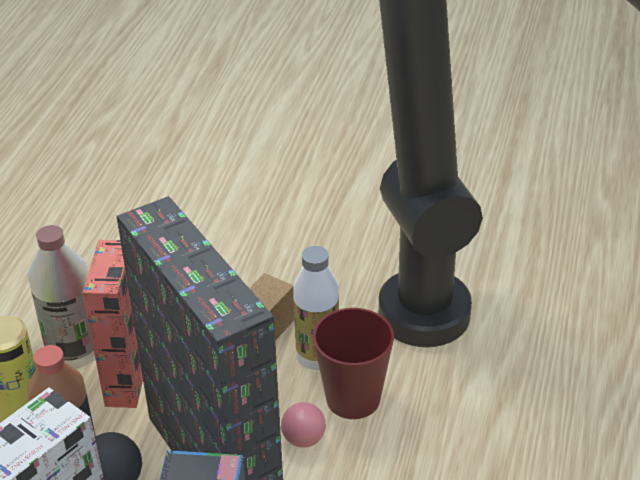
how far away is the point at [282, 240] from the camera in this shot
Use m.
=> Along the camera's viewing axis, the point at [282, 240] is 1.61 meters out.
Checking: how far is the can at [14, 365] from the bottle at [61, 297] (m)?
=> From the can at [14, 365] to the bottle at [61, 297] it is 0.10 meters.
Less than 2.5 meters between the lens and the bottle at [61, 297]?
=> Yes.
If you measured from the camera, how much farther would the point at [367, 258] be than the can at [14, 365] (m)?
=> Along the optical axis, the point at [367, 258] is offset behind the can at [14, 365] by 0.28 meters.
